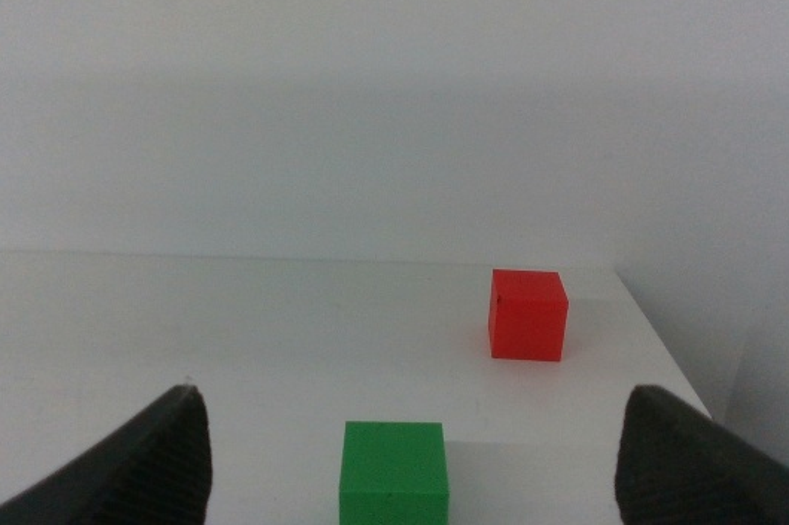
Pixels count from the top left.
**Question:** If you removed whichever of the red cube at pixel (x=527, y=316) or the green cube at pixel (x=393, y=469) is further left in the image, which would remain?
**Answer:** the red cube

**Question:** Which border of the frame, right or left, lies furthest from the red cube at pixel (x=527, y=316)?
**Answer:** left

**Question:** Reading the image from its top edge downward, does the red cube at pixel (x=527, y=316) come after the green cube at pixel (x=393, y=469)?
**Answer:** no

